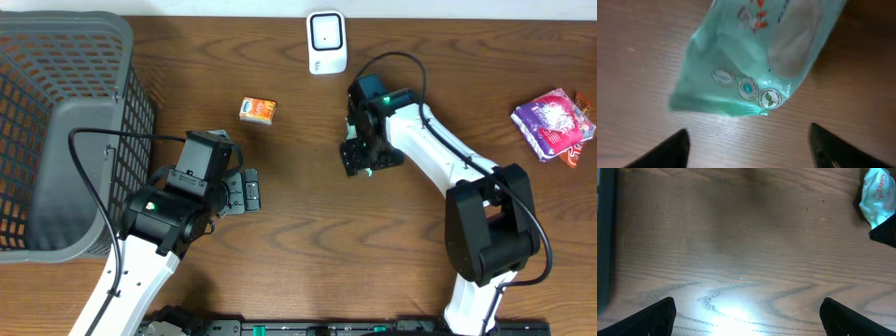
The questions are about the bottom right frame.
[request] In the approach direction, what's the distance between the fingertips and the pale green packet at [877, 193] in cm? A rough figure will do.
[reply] Moving straight along its axis, the tool tip reaches the level of the pale green packet at [877, 193] after 23 centimetres.
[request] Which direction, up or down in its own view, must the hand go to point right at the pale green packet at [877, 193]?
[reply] In the wrist camera frame, the gripper points at the pale green packet at [877, 193] by going up.
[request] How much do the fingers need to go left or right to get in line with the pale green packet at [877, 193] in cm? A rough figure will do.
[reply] The off-center distance of the pale green packet at [877, 193] from the gripper centerline is 24 centimetres to the right.
